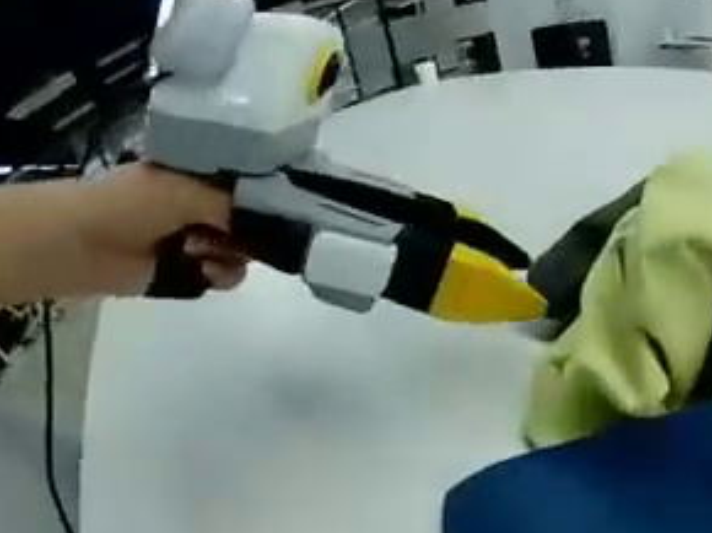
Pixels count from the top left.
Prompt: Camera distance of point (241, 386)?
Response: Roughly 28.7cm

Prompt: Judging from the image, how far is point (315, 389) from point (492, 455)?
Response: Roughly 10.9cm

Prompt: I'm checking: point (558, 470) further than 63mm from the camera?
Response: Yes

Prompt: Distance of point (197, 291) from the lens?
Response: Roughly 25.2cm

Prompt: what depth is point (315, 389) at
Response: Roughly 25.1cm

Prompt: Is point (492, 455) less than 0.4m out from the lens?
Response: Yes

